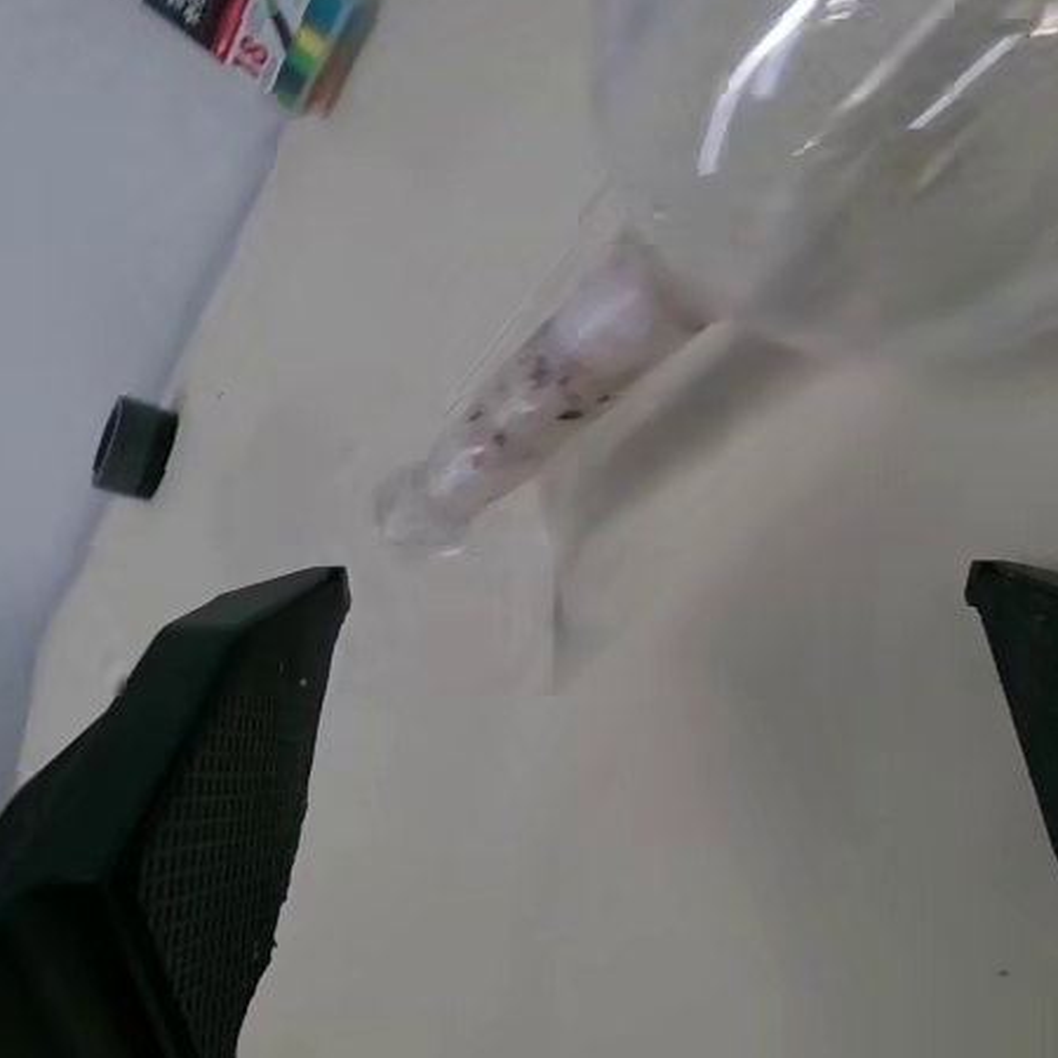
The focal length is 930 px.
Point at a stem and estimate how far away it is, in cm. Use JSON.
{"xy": [534, 393], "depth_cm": 14.3}
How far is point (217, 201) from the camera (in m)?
0.599
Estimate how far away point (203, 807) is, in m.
0.065
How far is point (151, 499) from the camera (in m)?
0.612
